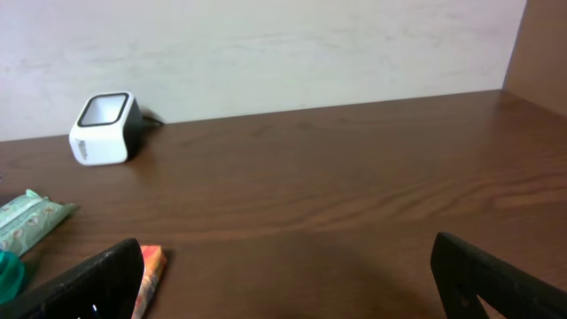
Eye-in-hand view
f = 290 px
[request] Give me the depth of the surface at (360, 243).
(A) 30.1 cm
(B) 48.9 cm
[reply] (A) 30.1 cm
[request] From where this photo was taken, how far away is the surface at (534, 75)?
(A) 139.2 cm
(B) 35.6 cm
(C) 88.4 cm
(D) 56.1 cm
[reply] (D) 56.1 cm
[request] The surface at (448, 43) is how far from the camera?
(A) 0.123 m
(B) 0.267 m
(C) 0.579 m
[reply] (C) 0.579 m
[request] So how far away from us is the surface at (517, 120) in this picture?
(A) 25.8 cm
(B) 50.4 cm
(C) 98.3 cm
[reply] (B) 50.4 cm
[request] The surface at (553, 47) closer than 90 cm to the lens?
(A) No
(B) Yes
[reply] (B) Yes
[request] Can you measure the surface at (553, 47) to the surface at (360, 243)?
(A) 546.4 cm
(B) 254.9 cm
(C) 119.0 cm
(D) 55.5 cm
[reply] (D) 55.5 cm
